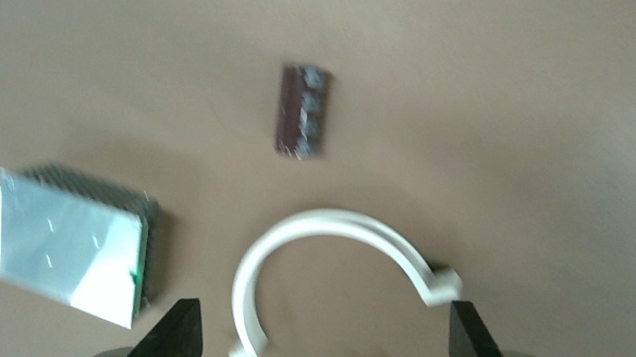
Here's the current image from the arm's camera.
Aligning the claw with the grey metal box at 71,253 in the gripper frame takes 21.7 centimetres left and 2.5 centimetres down.
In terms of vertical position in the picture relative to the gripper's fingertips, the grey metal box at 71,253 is further up.
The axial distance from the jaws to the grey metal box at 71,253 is 17.2 centimetres.
